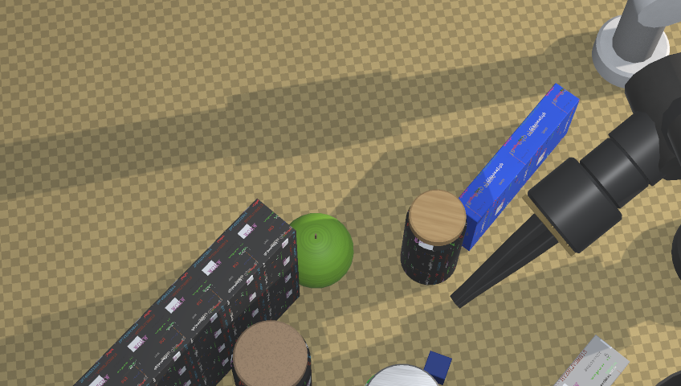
**How much distance separates the camera from the jar at column 433, row 236?
Options: 4.4 feet | 7.2 feet | 1.7 feet | 2.7 feet**
4.4 feet

**Order point column 540, row 191 and point column 248, row 165 by distance to the camera: which is closest?
Options: point column 248, row 165 | point column 540, row 191**
point column 540, row 191

**Need depth of the box at column 516, row 162 from the camera.
Options: 0.6 feet | 4.7 feet | 1.2 feet | 2.4 feet**
4.7 feet

**distance camera the cube at column 438, row 366
Options: 22.0 feet | 10.1 feet | 4.6 feet | 2.1 feet**
4.6 feet

